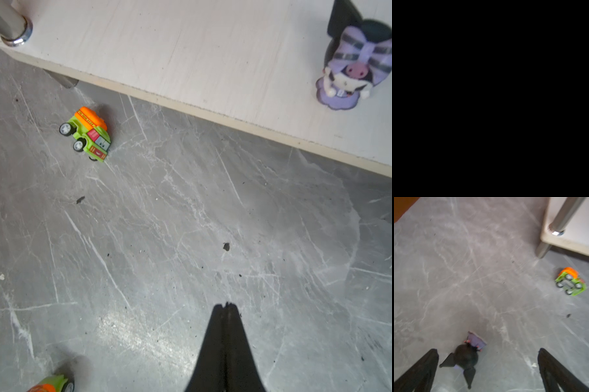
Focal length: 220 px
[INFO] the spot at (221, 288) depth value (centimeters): 21.3
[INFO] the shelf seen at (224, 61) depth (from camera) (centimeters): 17.5
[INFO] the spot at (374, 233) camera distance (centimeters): 18.8
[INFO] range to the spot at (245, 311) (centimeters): 20.5
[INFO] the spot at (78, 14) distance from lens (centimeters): 21.3
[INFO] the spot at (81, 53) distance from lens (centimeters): 20.6
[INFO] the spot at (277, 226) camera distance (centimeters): 20.9
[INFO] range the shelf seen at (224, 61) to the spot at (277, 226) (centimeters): 14.7
